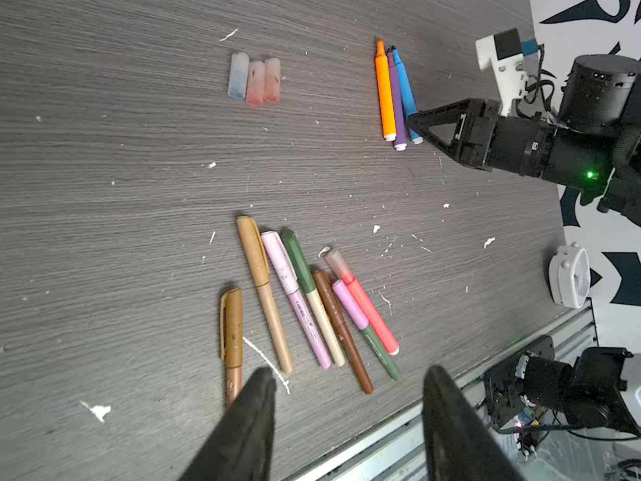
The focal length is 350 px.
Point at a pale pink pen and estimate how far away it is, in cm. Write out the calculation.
Location: (269, 238)
Endpoints: (267, 231), (325, 369)
Span in the image = √((325 - 267)² + (369 - 231)²) = 150 px
True span ≈ 13.8 cm
Distance = focal length × true span / span in the image = 350 × 13.8 / 150 = 32.2 cm
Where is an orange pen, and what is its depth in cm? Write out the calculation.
Location: (381, 54)
Endpoints: (378, 39), (390, 140)
Span in the image = √((390 - 378)² + (140 - 39)²) = 102 px
True span ≈ 12.2 cm
Distance = focal length × true span / span in the image = 350 × 12.2 / 102 = 41.9 cm
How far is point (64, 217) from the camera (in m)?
0.239
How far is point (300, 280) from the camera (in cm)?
32.8
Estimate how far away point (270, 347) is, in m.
0.315
